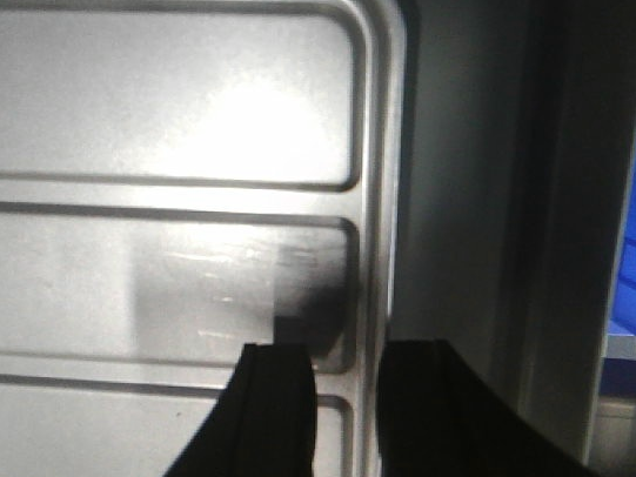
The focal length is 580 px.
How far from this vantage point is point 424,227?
0.441 feet

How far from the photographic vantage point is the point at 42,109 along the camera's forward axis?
0.409 ft

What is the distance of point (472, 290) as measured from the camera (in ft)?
0.452

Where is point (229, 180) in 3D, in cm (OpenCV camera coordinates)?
(-1.9, -1.3, 12.5)

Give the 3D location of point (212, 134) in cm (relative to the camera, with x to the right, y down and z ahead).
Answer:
(-2.2, -2.2, 12.2)

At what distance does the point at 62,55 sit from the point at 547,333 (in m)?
0.122

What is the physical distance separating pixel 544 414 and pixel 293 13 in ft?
0.351

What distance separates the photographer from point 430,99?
0.125m

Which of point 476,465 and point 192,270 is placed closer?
point 476,465

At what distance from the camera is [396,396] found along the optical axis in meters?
0.094

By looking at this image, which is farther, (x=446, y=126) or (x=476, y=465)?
(x=446, y=126)

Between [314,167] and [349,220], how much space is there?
0.045ft

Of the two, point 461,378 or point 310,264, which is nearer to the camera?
point 461,378

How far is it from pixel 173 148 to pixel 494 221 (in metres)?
0.073

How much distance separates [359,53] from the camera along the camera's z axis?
0.114 meters

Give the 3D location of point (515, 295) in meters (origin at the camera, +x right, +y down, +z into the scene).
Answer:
(0.047, 0.013, 0.136)

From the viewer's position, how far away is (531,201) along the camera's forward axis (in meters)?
0.129

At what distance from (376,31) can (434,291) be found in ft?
0.202

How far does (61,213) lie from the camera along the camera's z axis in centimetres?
13.2

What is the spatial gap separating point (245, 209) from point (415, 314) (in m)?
0.049

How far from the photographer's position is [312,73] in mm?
116
